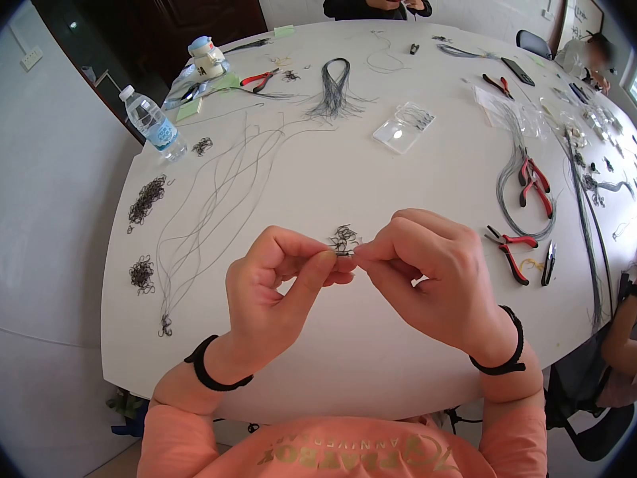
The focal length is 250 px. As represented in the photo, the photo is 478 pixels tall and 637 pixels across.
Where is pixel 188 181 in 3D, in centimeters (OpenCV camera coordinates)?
(-26.3, -11.7, 43.6)

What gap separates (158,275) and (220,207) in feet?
0.570

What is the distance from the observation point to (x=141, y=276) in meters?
0.372

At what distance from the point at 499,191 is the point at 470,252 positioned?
34.5cm

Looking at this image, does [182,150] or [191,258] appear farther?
[182,150]

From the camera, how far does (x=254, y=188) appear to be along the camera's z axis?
0.410m

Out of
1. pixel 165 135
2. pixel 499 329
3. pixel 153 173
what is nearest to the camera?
pixel 499 329

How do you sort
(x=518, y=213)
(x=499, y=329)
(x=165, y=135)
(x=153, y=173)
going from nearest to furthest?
(x=499, y=329), (x=518, y=213), (x=165, y=135), (x=153, y=173)

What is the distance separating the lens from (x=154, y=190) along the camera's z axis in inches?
17.34

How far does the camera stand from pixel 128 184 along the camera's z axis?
0.459 meters

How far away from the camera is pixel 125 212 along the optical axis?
0.430 metres

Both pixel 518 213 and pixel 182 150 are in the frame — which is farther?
pixel 182 150

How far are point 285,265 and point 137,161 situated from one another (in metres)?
0.586

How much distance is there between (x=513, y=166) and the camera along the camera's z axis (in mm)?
362

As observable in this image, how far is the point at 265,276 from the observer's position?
164 mm

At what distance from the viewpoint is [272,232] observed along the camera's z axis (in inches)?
6.69

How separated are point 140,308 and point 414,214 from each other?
0.464 m

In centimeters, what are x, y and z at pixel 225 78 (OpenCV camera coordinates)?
(-27.1, -47.5, 56.7)

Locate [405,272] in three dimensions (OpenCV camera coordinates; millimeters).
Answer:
(59, 23, 158)

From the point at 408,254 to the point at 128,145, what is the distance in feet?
3.572

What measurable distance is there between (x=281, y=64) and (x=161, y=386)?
0.772 meters

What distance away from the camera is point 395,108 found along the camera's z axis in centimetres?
43.2
